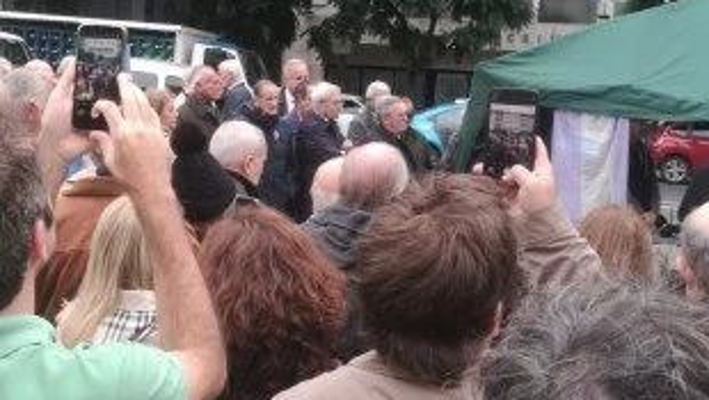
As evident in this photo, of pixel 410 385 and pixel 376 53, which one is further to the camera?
pixel 376 53

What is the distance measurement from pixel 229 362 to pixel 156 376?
70cm

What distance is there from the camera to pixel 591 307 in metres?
1.19

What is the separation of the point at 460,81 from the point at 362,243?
23475 mm

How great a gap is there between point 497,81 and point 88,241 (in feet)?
13.9

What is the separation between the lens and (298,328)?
7.76 feet

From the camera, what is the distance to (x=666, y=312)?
1.18 m

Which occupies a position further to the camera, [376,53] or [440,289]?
[376,53]

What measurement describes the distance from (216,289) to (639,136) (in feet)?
17.7

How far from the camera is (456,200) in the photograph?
2136mm

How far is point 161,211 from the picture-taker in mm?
1751

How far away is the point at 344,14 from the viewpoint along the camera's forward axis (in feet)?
72.1

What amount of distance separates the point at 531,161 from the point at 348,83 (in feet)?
75.3

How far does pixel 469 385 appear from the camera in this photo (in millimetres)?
1891

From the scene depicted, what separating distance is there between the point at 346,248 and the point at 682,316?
2.28m

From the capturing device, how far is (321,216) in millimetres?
3630

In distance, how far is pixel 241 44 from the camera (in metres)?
22.7

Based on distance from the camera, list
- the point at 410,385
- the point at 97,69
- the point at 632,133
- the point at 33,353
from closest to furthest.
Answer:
the point at 33,353, the point at 410,385, the point at 97,69, the point at 632,133

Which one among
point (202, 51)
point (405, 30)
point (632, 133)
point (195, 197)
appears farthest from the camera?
point (405, 30)

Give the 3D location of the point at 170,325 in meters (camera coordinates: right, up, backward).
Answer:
(-0.30, -0.21, -1.75)

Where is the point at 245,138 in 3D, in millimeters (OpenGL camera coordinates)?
(-478, 271, -4621)

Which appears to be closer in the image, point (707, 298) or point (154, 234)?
point (154, 234)

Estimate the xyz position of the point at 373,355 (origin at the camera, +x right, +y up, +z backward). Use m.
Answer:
(0.03, -0.29, -1.99)
